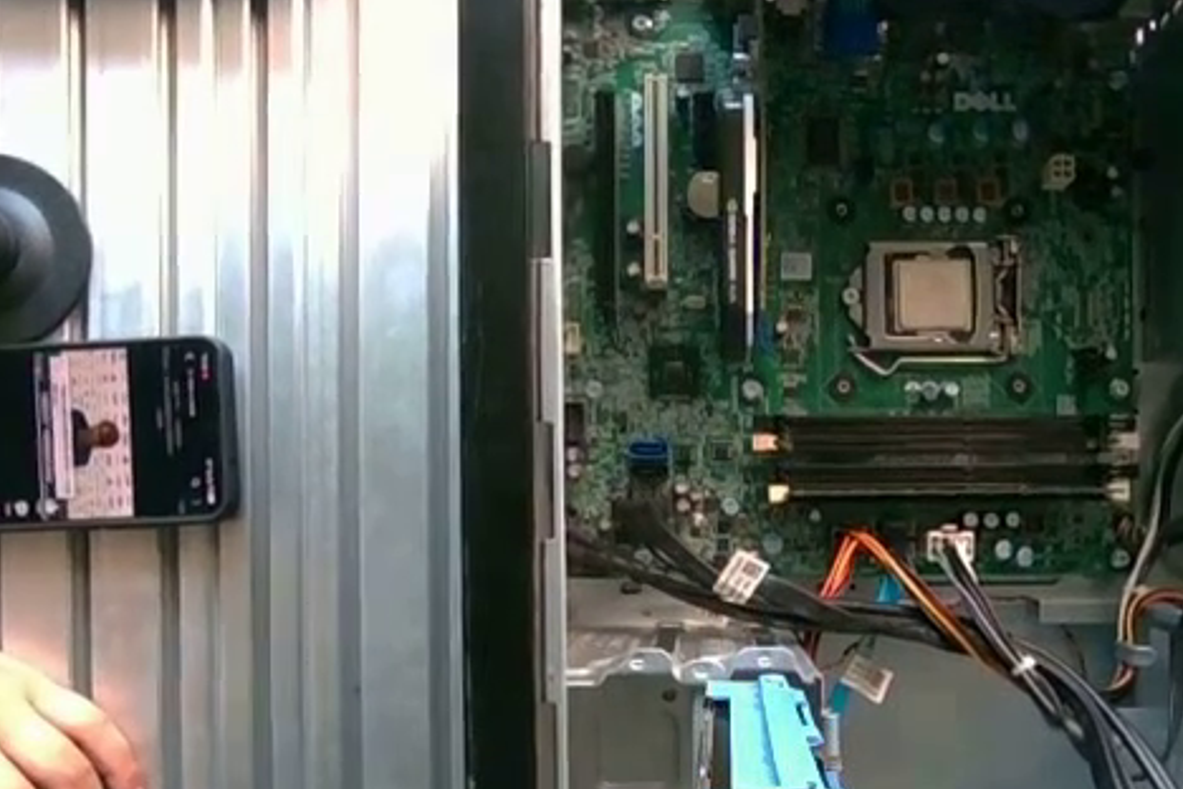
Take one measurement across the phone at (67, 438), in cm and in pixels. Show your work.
True span: about 7.5 cm
Edge pixels: (63, 346), (72, 523)
Span in pixels = sqrt((72 - 63)^2 + (523 - 346)^2) = 177 px
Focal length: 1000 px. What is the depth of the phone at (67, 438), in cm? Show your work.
Distance from the camera = focal length * true span / span in pixels = 1000 * 7.5 / 177 = 42.4 cm
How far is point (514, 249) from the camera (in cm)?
26.4
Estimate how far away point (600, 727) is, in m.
0.436
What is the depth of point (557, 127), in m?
0.271
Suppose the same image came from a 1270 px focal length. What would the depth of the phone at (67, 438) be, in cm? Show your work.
Distance from the camera = focal length * true span / span in pixels = 1270 * 7.5 / 177 = 53.8 cm
